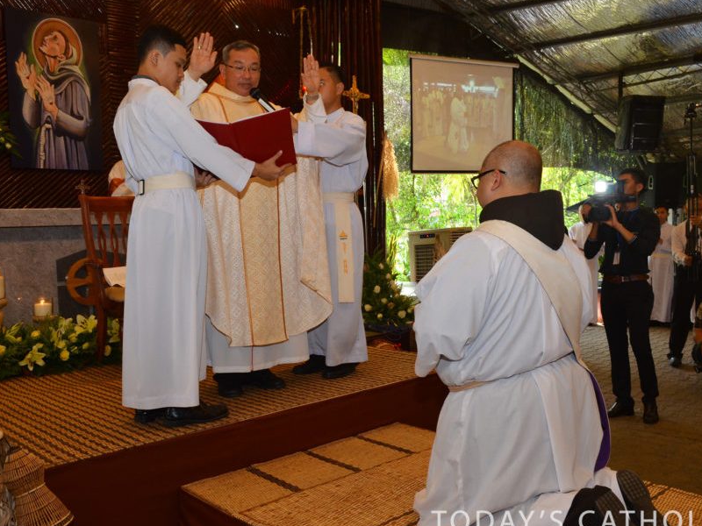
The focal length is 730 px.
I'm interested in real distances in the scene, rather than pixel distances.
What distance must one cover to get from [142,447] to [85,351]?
81.7 inches

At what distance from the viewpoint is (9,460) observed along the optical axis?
2.21 m

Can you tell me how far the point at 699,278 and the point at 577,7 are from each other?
5.68 m

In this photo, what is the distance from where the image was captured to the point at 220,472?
326 cm

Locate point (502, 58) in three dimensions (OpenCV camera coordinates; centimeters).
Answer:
(275, -372, 1343)

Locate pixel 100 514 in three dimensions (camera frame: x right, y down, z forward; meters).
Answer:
(-0.98, 0.99, 2.85)

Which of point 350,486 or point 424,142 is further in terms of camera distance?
point 424,142

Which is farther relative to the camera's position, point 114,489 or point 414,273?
point 414,273

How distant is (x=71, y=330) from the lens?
191 inches

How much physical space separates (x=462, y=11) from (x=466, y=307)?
438 inches

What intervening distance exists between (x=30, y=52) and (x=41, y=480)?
21.3 feet

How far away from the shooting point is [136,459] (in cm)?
296

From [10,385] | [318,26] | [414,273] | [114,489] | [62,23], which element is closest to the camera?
[114,489]

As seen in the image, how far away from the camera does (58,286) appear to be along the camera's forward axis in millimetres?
5932

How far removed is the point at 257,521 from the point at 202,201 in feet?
5.70

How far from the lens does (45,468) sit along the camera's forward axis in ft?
8.84

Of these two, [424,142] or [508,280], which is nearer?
[508,280]

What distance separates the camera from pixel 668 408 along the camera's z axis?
235 inches

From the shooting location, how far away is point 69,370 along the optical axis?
473cm

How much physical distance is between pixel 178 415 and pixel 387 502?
1.02m

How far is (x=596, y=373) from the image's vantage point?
286 inches

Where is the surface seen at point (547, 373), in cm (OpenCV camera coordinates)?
(63, 35, 238)

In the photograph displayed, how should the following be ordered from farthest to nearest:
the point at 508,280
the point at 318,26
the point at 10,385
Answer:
the point at 318,26 > the point at 10,385 > the point at 508,280
